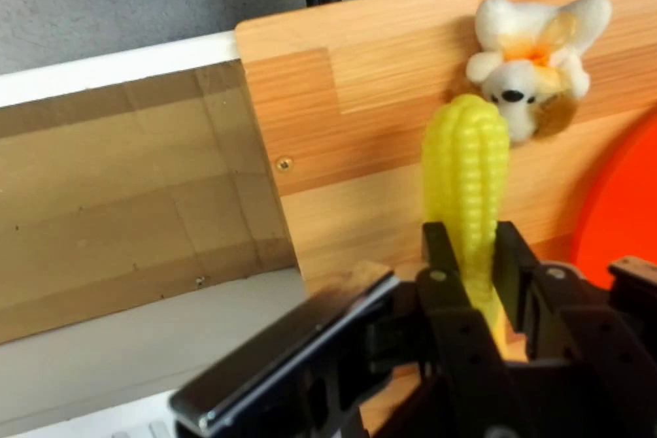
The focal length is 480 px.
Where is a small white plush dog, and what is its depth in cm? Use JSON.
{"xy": [537, 36], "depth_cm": 19.7}
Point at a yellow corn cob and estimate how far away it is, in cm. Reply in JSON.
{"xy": [467, 139], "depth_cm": 16.3}
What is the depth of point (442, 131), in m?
0.168
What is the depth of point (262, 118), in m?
0.207
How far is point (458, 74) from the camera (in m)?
0.219
